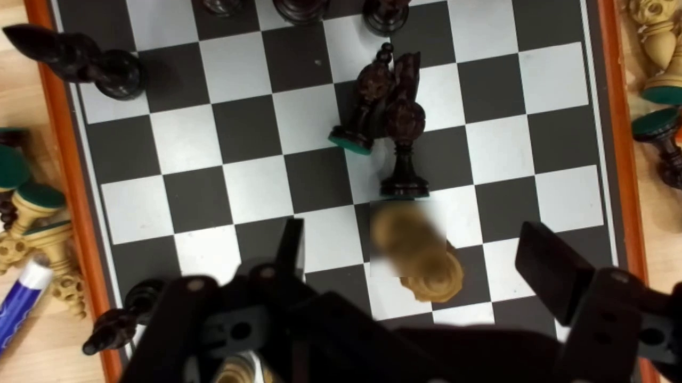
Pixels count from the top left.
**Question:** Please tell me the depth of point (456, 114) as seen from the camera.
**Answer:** about 25.3 centimetres

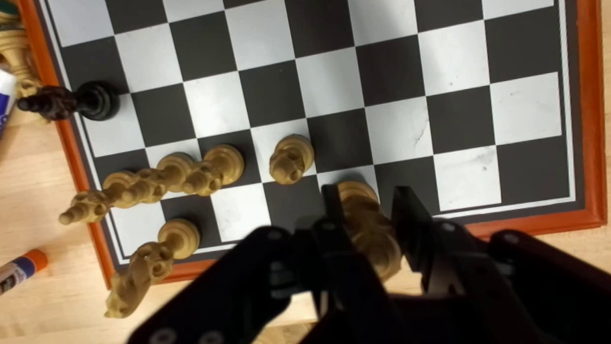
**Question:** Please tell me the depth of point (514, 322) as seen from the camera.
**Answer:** about 7.6 centimetres

